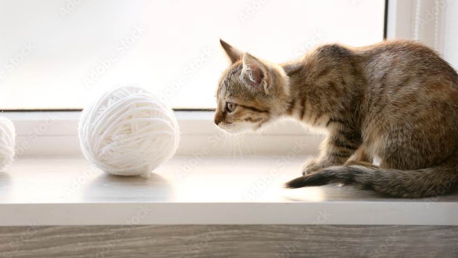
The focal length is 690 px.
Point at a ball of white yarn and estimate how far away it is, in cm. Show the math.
Pixel: (127, 131)
Endpoints: (79, 127), (178, 137)
Apparent size = sqrt((178 - 79)**2 + (137 - 127)**2) = 100 px
True size ~ 9.2 cm
Distance = focal length * true size / apparent size = 690 * 9.2 / 100 = 63.5 cm
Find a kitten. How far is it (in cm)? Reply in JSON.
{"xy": [361, 113], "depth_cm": 64.4}
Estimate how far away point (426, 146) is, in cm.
60.2
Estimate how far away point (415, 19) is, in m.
0.742
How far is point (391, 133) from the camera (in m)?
0.614
